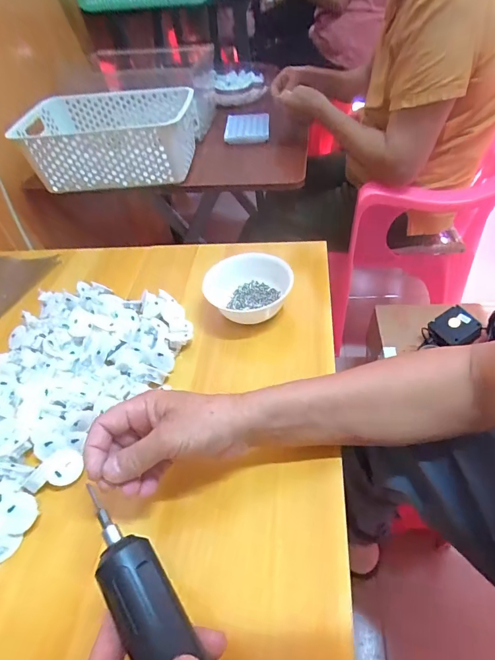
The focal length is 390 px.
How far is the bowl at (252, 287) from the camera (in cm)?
52.3
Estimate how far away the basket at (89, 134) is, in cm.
76.2
